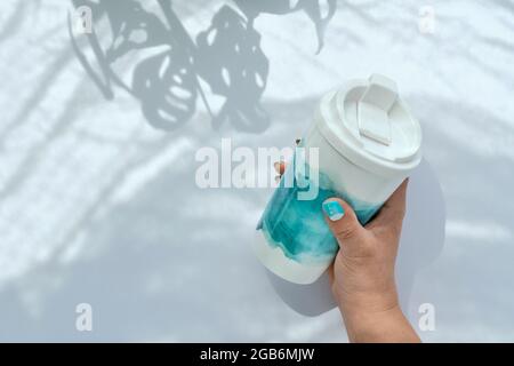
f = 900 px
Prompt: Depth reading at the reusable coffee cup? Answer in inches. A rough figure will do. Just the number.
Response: 27

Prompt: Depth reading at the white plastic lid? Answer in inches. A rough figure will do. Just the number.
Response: 26

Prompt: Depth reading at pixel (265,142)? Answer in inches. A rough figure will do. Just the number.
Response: 33

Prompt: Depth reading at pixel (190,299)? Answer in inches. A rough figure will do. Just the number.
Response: 32

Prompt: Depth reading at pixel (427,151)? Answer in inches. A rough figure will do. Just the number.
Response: 33

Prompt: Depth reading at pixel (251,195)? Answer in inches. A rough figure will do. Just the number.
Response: 33

